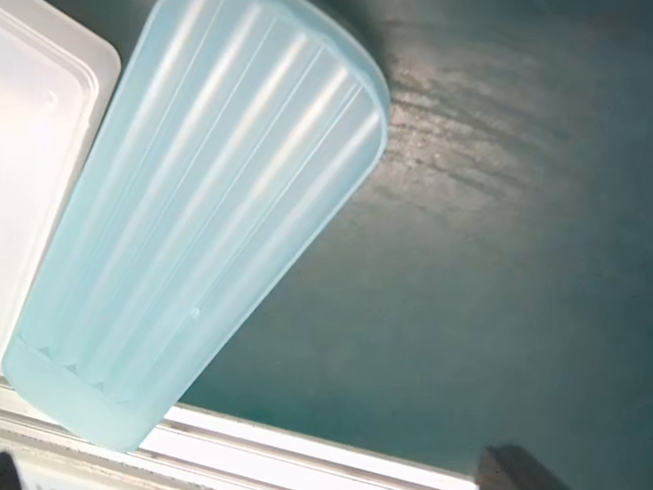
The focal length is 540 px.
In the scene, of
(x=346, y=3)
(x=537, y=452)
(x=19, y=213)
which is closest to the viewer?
(x=346, y=3)

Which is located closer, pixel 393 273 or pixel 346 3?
pixel 346 3

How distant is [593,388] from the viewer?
0.707 ft

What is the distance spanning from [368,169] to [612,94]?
0.07 meters

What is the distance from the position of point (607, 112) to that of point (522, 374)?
0.10 meters

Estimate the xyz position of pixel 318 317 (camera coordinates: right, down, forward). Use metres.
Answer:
(-0.004, 0.025, 0.214)

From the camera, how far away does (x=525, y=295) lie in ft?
0.65

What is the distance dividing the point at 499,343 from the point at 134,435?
158 millimetres

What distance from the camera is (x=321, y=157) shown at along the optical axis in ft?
0.50

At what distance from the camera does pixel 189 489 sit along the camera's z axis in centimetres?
29.3

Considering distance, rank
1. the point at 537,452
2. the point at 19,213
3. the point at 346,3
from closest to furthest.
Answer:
the point at 346,3 < the point at 19,213 < the point at 537,452

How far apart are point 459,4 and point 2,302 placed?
0.19m

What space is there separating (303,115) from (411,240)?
0.205 ft

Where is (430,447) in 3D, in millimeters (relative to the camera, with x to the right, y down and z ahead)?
(41, 78, 246)

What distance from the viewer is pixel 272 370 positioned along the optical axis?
23.4 cm

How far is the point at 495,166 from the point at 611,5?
48mm

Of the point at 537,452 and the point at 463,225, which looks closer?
the point at 463,225

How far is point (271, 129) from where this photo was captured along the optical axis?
15.1 cm

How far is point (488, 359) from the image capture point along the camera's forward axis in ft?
0.70

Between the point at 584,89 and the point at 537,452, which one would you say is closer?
the point at 584,89

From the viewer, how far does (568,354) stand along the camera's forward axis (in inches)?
8.21

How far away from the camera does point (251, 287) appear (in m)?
0.18

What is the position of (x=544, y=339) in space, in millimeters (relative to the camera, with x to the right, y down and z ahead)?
(73, 29, 206)
